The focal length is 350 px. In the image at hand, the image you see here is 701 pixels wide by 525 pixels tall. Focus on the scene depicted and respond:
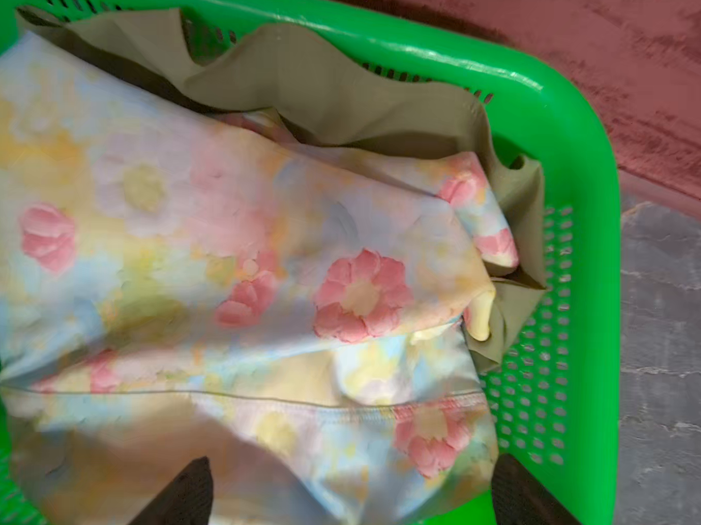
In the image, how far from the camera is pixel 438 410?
0.632 feet

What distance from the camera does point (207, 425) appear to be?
176mm

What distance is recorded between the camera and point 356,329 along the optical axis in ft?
0.56

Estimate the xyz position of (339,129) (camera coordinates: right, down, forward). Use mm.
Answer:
(-6, -67, 192)

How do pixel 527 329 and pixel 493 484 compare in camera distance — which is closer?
pixel 493 484

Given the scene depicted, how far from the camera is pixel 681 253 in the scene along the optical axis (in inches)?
11.58

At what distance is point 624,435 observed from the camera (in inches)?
10.27

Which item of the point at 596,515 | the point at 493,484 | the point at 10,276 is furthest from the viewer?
the point at 10,276

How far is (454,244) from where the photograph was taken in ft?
0.59

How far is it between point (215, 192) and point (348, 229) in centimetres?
7.3

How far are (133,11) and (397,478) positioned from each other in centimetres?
25.1

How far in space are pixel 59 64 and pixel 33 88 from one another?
1.6 centimetres

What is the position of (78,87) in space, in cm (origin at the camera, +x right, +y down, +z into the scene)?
(-13.1, -7.8, 17.2)

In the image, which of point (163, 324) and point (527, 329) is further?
point (527, 329)

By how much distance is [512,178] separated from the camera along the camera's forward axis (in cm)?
19.7

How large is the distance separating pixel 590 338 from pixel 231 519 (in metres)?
0.19

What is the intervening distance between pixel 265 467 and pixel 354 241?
0.386 ft

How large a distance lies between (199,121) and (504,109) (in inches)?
6.61

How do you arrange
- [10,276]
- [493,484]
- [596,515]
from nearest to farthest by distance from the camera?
[493,484] < [596,515] < [10,276]

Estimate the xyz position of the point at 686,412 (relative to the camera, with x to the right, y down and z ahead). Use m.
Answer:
(0.265, 0.111, 0.270)

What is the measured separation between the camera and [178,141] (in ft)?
0.60

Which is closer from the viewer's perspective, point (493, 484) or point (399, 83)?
point (493, 484)

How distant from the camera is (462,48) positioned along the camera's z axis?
7.47 inches
